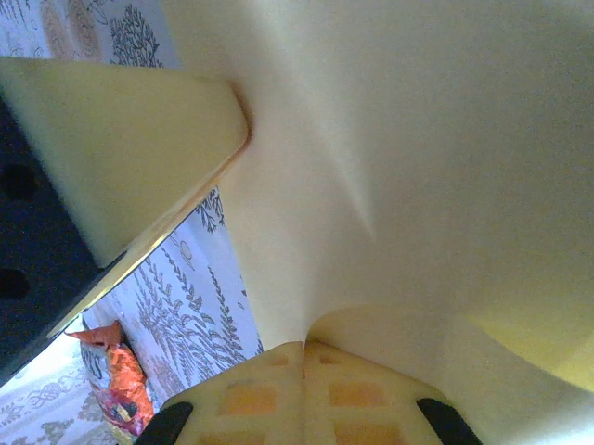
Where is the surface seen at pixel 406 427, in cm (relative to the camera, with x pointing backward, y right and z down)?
(-5.6, 1.7, 3.2)

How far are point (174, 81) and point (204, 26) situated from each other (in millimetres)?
22

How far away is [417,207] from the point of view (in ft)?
0.18

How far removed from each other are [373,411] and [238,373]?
0.03 meters

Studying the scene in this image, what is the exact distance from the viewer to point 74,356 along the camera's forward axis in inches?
23.62

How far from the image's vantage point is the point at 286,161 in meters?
0.07

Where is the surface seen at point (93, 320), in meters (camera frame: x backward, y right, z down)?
(-0.439, -0.253, 0.120)

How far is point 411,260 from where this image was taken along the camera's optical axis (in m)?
0.06

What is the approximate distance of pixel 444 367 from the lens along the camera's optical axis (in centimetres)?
6.3

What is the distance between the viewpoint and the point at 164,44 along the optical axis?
0.10 meters

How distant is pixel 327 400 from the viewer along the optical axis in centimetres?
6.3

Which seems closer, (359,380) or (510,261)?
(510,261)

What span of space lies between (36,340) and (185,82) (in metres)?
0.05

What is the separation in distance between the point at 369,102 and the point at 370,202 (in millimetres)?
17

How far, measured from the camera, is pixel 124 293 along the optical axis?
245 millimetres

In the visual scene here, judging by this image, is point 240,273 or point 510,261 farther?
point 240,273

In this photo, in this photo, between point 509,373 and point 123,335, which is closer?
point 509,373
